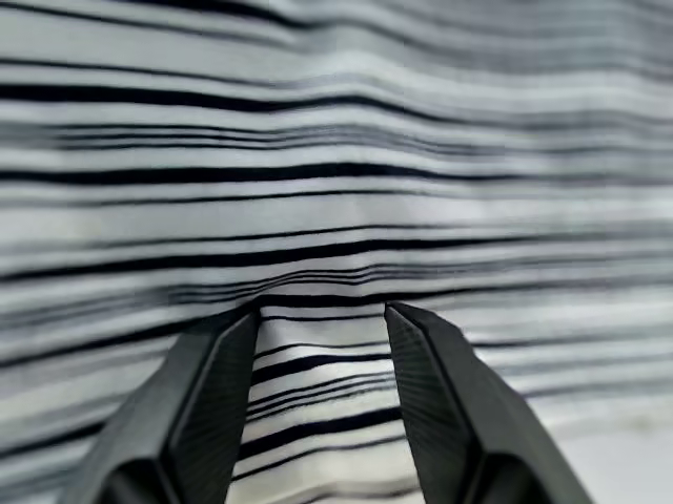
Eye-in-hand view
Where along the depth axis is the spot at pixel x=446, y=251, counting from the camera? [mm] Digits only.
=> 110
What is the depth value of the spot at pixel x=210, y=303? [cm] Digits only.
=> 9
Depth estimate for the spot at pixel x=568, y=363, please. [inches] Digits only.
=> 5
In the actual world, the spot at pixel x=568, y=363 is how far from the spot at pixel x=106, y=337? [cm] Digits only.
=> 16
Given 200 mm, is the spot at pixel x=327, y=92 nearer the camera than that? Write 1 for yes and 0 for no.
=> 1
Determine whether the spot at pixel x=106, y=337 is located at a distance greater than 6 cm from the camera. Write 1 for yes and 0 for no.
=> 1
